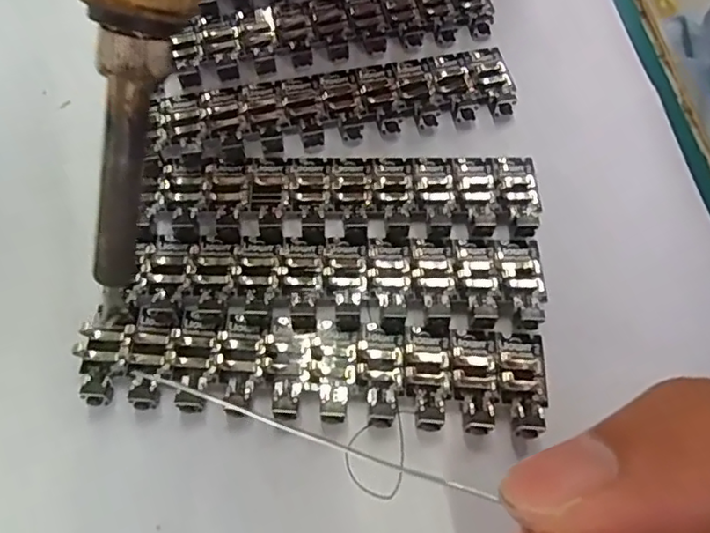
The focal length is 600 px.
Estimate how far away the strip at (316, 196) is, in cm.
16.2
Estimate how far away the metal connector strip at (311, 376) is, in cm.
14.3
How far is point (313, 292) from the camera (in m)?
0.15
